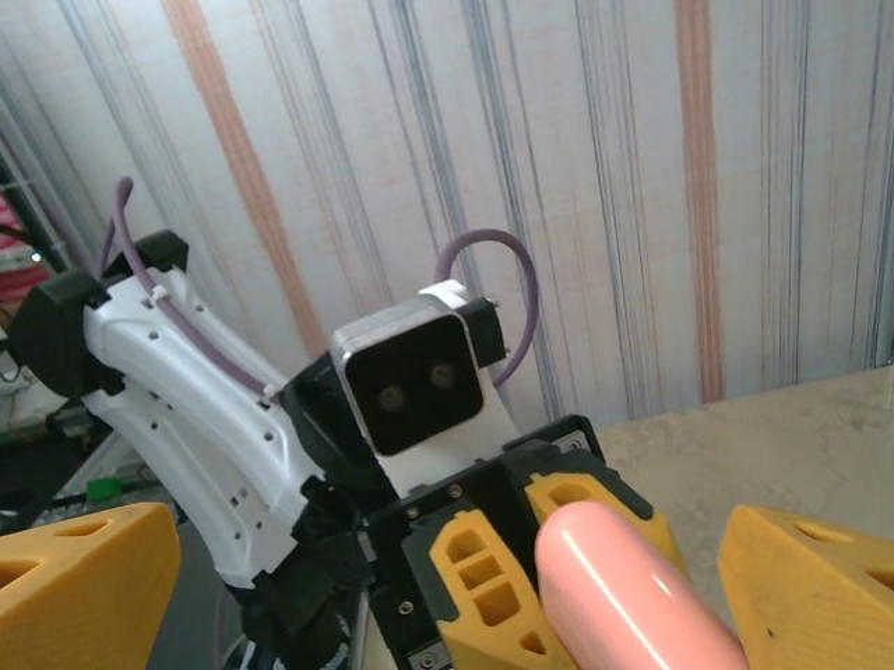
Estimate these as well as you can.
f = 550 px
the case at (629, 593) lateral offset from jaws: right by 3.4 cm
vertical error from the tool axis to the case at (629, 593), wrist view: down by 1.8 cm
